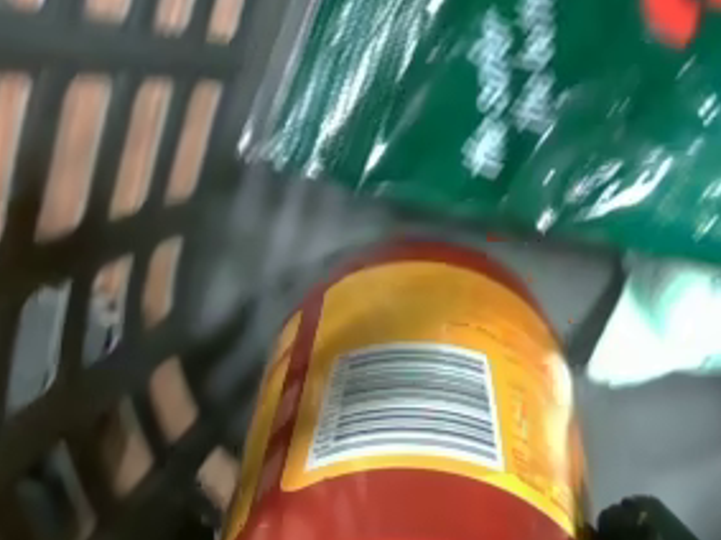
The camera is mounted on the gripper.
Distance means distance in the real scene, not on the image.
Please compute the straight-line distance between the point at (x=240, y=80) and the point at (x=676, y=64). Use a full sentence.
Taking depth into account, the point at (x=240, y=80) and the point at (x=676, y=64) are 9.3 cm apart.

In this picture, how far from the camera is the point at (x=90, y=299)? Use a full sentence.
In camera coordinates, the point at (x=90, y=299) has a depth of 15.9 cm.

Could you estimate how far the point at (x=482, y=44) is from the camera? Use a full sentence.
The z-distance from the camera to the point at (x=482, y=44) is 16.0 cm.

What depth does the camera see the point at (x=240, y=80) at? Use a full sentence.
From where the picture was taken, the point at (x=240, y=80) is about 18.6 cm away.

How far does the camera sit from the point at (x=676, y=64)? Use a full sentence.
The distance between the lens and the point at (x=676, y=64) is 15.0 cm.

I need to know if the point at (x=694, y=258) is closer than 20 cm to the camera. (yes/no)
Yes.

